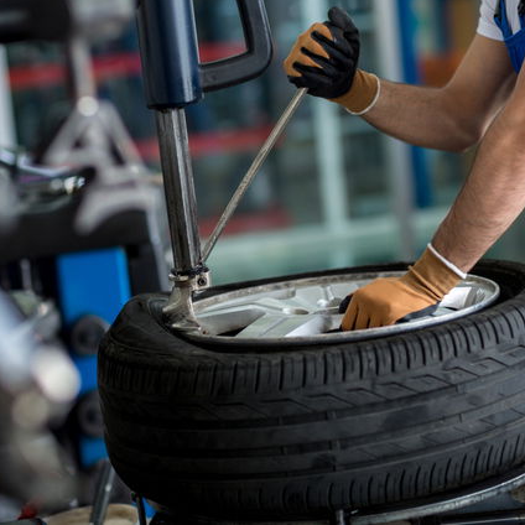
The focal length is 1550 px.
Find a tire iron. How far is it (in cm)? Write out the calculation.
Location: (253, 171)
Edges: (202, 261), (303, 88)
Size in pixels = √((303 - 202)² + (261 - 88)²) = 200 px
True size ≈ 28.2 cm
Distance from the camera = focal length · true size / size in pixels = 1550 · 28.2 / 200 = 218.6 cm
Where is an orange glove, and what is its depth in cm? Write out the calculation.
Location: (403, 292)
Edges: (341, 326), (455, 266)
Size in pixels = √((455 - 341)² + (326 - 266)²) = 129 px
True size ≈ 17.3 cm
Distance from the camera = focal length · true size / size in pixels = 1550 · 17.3 / 129 = 207.9 cm
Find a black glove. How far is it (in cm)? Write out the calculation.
Location: (326, 57)
Edges: (310, 93), (346, 13)
Size in pixels = √((346 - 310)² + (93 - 13)²) = 88 px
True size ≈ 14.1 cm
Distance from the camera = focal length · true size / size in pixels = 1550 · 14.1 / 88 = 248.4 cm
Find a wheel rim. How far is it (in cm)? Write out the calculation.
Location: (316, 311)
Edges: (199, 321), (497, 296)
Size in pixels = √((497 - 199)² + (321 - 296)²) = 299 px
True size ≈ 42.7 cm
Distance from the camera = focal length · true size / size in pixels = 1550 · 42.7 / 299 = 221.4 cm
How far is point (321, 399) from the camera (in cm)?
182.4
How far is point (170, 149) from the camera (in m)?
1.95
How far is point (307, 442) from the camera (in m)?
1.83
